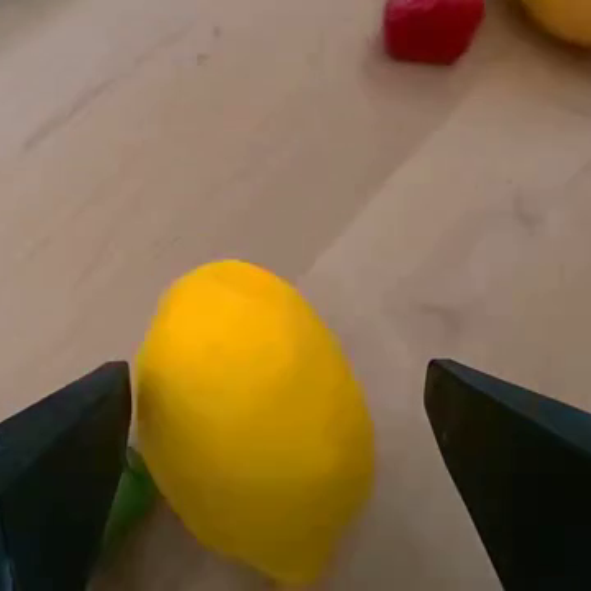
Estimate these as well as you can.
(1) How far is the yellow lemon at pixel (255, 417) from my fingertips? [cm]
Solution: About 1.4 centimeters straight-line.
